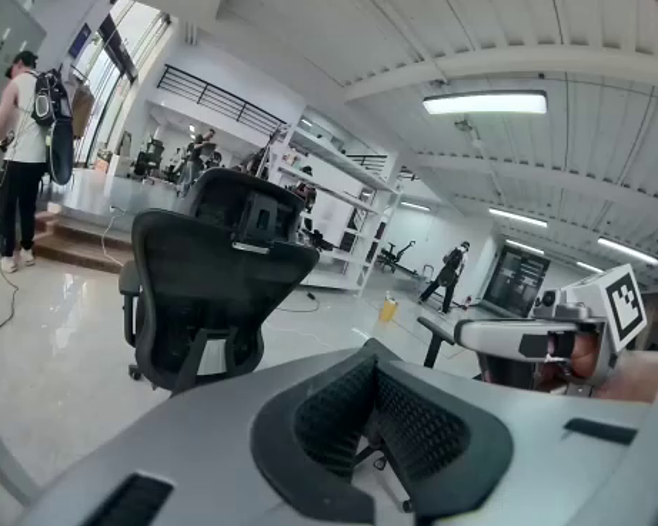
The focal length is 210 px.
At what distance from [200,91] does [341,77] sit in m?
5.93

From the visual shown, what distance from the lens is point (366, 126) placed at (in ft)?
9.95

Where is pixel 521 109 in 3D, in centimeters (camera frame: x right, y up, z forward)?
(143.7, 122.9, 102.8)

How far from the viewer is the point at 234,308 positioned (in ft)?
2.18

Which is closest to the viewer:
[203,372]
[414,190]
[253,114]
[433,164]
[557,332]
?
[557,332]

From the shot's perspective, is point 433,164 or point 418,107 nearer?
point 418,107

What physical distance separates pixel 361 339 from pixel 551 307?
223.0 cm

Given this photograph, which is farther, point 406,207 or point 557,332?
point 406,207

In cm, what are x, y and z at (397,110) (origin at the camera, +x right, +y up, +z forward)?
(88.7, 217.4, 254.2)

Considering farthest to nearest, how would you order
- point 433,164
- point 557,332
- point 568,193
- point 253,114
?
point 253,114 → point 433,164 → point 568,193 → point 557,332

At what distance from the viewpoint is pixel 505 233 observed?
446.2 centimetres

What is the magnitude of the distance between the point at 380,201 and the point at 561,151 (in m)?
2.76

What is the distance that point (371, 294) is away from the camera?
372.7cm

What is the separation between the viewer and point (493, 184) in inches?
124.39

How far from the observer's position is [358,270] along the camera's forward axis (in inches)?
145.57

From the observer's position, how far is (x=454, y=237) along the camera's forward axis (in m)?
4.79

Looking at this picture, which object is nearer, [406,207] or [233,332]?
[233,332]

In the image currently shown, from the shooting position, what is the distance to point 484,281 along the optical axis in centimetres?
474.2

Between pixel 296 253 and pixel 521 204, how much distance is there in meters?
4.90

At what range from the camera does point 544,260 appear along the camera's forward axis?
3833mm

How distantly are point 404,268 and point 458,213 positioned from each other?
2.05 m

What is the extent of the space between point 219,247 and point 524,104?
2.10 metres

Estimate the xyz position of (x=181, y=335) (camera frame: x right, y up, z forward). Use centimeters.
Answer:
(-47.2, -22.8, 62.9)
